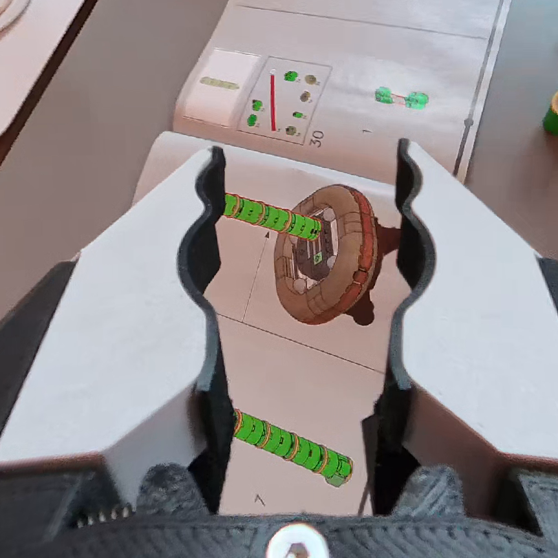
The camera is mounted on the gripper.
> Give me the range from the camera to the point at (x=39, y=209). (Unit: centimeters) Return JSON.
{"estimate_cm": 33.4}
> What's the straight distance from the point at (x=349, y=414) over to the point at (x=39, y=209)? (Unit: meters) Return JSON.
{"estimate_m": 0.225}
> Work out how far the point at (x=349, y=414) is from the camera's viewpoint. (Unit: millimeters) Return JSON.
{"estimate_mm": 259}
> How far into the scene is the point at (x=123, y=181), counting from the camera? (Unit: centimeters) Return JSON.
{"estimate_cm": 32.1}
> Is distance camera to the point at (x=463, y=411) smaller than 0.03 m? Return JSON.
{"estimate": false}
